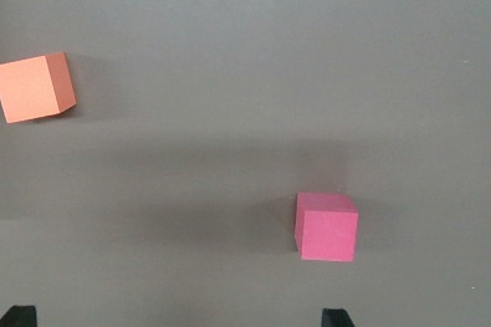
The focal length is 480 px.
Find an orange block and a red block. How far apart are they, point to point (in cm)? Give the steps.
Orange block: pixel (35, 85), depth ≈ 50.2 cm
Red block: pixel (327, 218), depth ≈ 52.8 cm
Difference across the image ≈ 34.2 cm
Depth difference = 52.8 - 50.2 = 2.6 cm
Distance = √(difference across the image² + depth difference²) = √(34.2² + 2.6²) = 34.3 cm
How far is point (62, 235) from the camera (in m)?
0.61
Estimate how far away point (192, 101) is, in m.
0.56
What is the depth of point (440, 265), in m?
0.60
